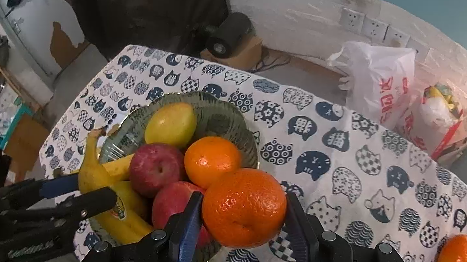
If the white plastic bag at column 382, row 72 is the target, which direction of camera turn would correct the aim, left or right?
=> Right.
Would the centre of the photo get closer to the white plastic bag at column 382, row 72 if the white plastic bag at column 382, row 72 were nudged slightly leftward?
=> Yes.
